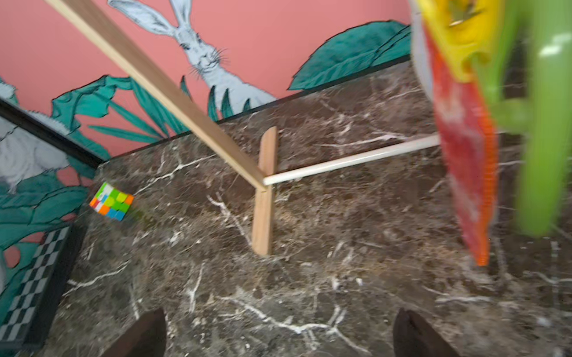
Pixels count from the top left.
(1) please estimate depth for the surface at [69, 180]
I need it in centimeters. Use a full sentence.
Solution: The surface at [69, 180] lies at roughly 81.6 cm from the camera.
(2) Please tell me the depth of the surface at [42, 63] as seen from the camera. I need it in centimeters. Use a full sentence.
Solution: From where the picture was taken, the surface at [42, 63] is about 59.2 cm away.
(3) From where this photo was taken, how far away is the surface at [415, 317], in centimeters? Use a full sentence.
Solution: Along the camera's viewing axis, the surface at [415, 317] is 9.1 cm out.
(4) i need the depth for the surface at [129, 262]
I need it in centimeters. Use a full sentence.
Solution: From where the picture was taken, the surface at [129, 262] is about 58.9 cm away.
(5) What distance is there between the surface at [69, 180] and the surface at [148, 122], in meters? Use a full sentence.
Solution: From the surface at [69, 180] to the surface at [148, 122] it is 0.311 m.
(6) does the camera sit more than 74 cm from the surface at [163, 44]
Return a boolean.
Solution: False
